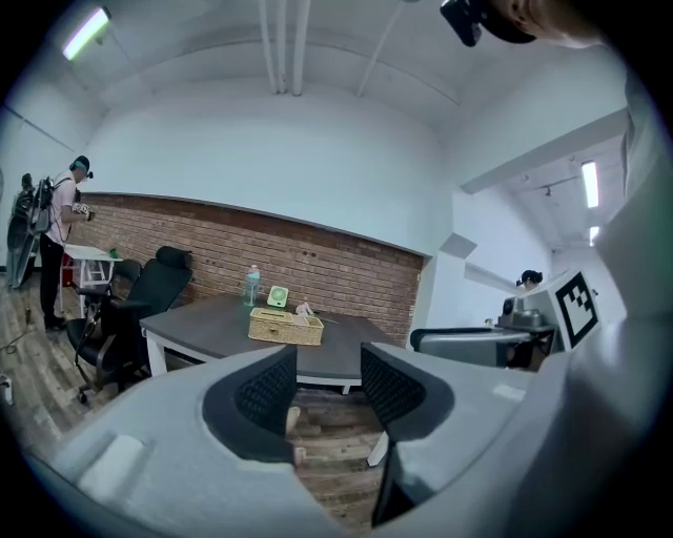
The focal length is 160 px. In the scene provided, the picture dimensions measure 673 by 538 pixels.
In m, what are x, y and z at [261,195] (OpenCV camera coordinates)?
(-0.558, -0.540, 1.089)

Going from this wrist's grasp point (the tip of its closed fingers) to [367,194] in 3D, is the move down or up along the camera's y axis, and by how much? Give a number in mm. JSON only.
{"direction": "up", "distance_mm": 658}

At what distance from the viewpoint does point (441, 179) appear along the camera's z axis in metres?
1.44

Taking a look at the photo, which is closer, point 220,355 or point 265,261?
point 220,355

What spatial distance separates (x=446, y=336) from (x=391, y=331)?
149.1 cm

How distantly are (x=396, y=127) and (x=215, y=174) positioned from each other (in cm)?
188.2

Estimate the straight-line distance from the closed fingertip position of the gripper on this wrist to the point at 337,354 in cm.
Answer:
59.0

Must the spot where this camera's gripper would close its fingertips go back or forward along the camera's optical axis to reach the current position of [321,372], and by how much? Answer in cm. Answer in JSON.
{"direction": "forward", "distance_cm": 35.9}

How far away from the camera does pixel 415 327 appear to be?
1.38m

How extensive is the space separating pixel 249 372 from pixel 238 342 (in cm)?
59.4

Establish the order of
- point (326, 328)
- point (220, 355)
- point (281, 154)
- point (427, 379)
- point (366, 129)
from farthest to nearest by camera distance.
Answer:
point (366, 129) > point (281, 154) > point (326, 328) > point (220, 355) > point (427, 379)

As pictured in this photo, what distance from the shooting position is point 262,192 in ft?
3.58

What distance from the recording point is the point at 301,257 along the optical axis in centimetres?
127.4

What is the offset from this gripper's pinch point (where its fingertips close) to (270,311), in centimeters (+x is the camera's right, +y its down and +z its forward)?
(-30.0, 15.3, 57.4)

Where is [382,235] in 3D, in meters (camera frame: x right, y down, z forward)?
(0.395, -0.256, 1.271)

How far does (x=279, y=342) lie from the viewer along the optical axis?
23.76 inches

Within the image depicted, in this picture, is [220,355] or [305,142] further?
[305,142]

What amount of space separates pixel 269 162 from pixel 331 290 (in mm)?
1184

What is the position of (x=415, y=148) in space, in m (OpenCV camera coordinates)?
(0.892, -1.298, 1.391)

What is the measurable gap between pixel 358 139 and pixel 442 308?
1791 mm

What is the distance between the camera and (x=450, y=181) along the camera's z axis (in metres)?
1.25

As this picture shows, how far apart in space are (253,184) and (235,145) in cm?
47.2

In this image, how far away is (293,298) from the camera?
1.26 m

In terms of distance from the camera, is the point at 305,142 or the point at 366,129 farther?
the point at 366,129

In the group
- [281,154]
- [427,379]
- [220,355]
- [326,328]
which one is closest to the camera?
[427,379]

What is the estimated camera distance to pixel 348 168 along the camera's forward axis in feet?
4.02

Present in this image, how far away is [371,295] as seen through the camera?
1.39 m
